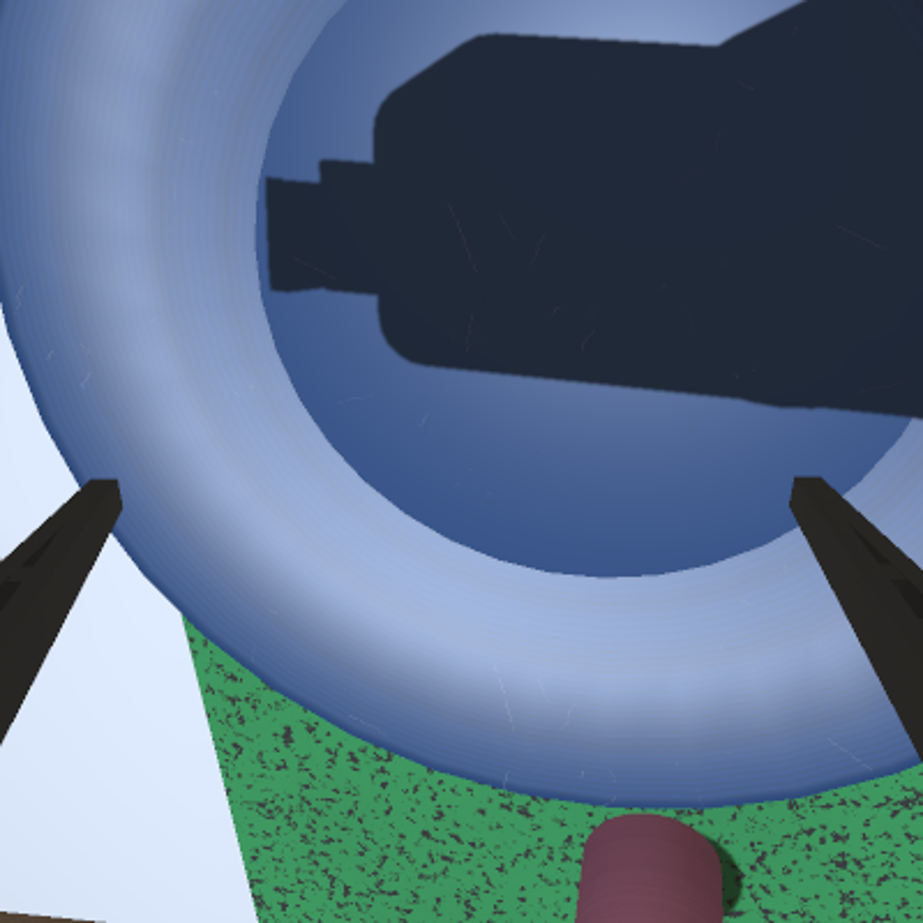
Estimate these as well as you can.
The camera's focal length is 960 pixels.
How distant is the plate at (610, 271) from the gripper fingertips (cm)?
7.3 cm

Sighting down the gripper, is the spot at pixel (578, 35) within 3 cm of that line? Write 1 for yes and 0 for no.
0

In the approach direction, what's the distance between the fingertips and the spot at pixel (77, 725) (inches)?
3.9 in

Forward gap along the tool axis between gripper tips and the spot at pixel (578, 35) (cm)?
6.7 cm

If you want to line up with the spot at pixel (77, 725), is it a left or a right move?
Left

